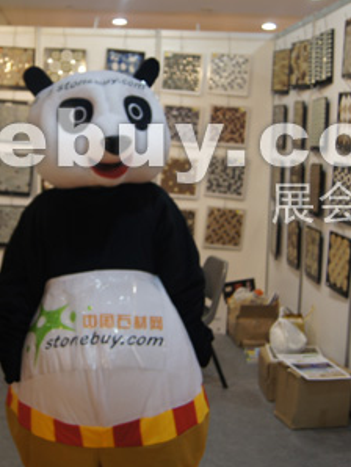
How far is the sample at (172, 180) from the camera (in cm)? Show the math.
Edge pixels: (178, 156), (178, 196)
Actual size: about 34.1 cm
Size in pixels = 196 - 156 = 40 px
Focal length: about 700 px
Distance from the camera = focal length * actual size / size in pixels = 700 * 34.1 / 40 = 596.8 cm
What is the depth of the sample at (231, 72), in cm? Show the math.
Edge pixels: (206, 74), (250, 74)
Actual size: about 37.8 cm
Size in pixels = 250 - 206 = 44 px
Distance from the camera = focal length * actual size / size in pixels = 700 * 37.8 / 44 = 601.4 cm
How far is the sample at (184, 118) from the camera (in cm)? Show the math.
Edge pixels: (179, 105), (179, 141)
Actual size: about 30.9 cm
Size in pixels = 141 - 105 = 36 px
Distance from the camera = focal length * actual size / size in pixels = 700 * 30.9 / 36 = 600.8 cm
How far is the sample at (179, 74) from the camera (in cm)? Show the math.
Edge pixels: (162, 72), (202, 71)
Actual size: about 34.6 cm
Size in pixels = sqrt((202 - 162)^2 + (72 - 71)^2) = 40 px
Distance from the camera = focal length * actual size / size in pixels = 700 * 34.6 / 40 = 605.5 cm
